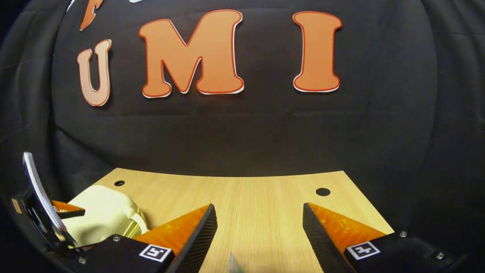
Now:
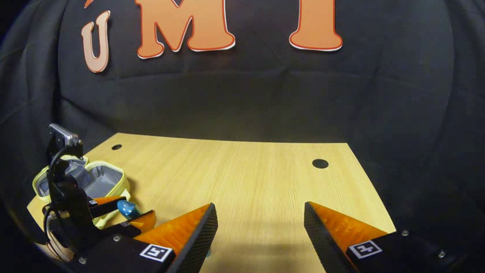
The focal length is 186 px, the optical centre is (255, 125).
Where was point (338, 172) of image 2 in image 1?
[340, 198]
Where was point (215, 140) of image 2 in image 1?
[221, 176]
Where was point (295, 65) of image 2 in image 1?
[298, 106]
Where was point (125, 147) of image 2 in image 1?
[128, 183]
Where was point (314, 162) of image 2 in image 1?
[317, 191]
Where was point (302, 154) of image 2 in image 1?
[305, 184]
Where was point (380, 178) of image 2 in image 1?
[376, 198]
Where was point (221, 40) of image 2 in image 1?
[230, 84]
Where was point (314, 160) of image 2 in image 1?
[317, 189]
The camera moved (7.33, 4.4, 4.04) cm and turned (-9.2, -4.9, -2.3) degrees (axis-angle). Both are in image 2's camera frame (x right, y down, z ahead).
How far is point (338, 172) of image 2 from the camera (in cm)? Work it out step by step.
Same point in image 1: (340, 198)
Lens distortion: too large to triangulate
Depth ≈ 49.7 cm
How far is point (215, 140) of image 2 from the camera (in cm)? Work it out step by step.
Same point in image 1: (221, 176)
Lens distortion: too large to triangulate
Depth ≈ 70.6 cm
